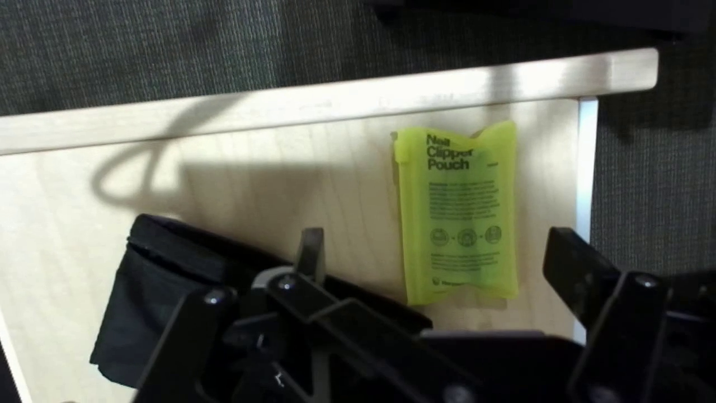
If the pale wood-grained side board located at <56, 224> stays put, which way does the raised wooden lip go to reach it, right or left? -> Left
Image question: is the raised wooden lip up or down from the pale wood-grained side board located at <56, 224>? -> Up
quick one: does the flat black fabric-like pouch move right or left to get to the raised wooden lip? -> Right
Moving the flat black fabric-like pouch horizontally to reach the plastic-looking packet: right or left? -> Right
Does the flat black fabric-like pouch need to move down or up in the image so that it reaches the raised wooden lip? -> Up
